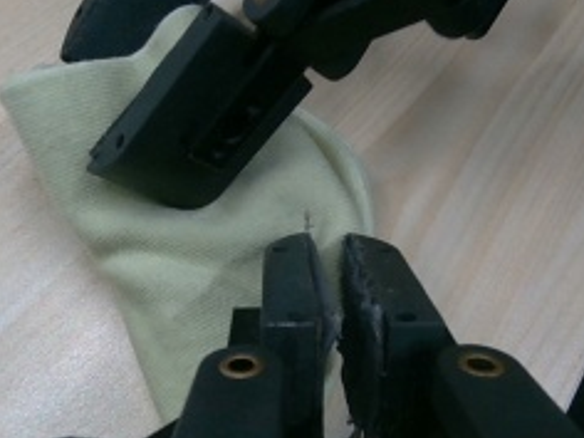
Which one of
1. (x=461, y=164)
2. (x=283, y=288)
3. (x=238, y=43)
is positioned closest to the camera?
(x=283, y=288)

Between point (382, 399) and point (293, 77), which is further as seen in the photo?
point (293, 77)

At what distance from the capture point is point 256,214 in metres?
0.10

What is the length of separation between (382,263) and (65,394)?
0.239 feet

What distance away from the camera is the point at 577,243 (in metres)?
0.15

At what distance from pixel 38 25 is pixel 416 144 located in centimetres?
11.5

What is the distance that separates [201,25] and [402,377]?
0.241 feet

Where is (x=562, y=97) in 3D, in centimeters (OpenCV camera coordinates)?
(8.6, -3.8, 17.3)

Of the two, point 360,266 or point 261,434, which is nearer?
point 261,434

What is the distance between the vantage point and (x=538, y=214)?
0.493 feet

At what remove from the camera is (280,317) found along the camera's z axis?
70 mm

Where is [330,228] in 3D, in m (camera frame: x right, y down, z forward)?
(0.008, 0.002, 0.109)

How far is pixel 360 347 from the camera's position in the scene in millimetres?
81

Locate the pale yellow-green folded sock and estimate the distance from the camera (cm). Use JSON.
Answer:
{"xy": [231, 243], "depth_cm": 9.9}

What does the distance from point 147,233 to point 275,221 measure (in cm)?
2.4

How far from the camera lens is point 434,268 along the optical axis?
5.42 inches

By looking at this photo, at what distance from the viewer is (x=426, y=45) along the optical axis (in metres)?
0.18

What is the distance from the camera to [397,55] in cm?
17.1
